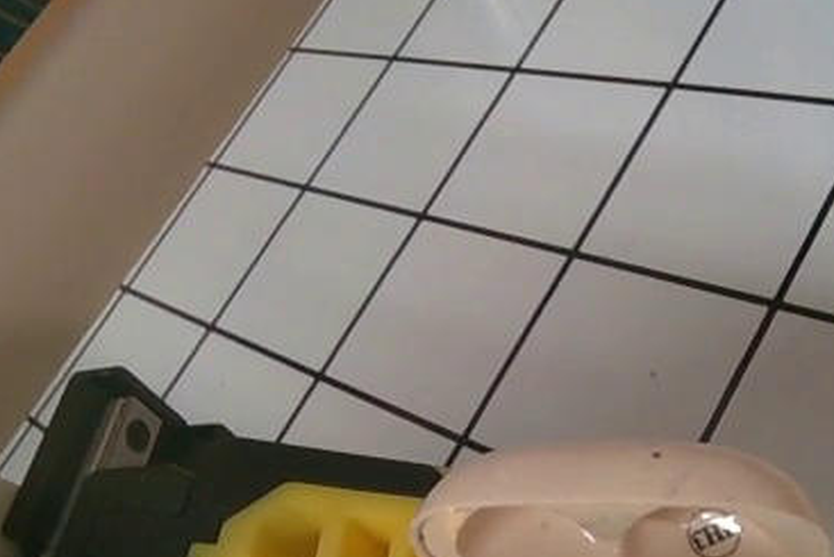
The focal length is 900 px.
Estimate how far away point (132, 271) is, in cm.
58.1
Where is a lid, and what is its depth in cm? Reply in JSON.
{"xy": [601, 521], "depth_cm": 11.3}
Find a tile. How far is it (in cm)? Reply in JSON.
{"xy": [816, 21], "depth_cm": 40.8}
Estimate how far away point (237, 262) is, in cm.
53.0
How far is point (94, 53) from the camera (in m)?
0.592
